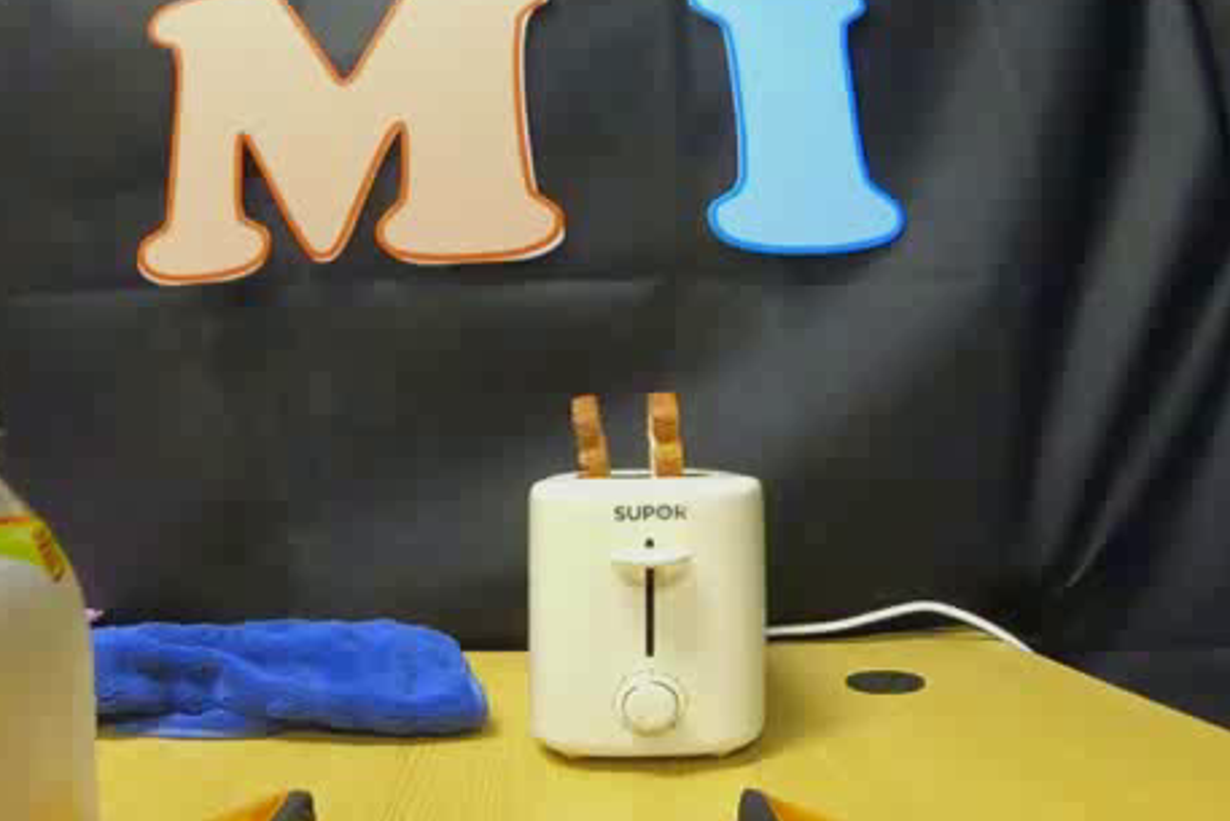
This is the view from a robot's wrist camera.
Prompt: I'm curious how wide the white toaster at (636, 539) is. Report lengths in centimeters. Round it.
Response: about 15 cm

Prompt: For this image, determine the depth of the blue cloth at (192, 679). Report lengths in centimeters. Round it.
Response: about 57 cm

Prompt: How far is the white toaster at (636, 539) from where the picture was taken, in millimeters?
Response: about 512 mm

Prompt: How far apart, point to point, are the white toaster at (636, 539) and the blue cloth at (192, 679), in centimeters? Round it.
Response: about 34 cm

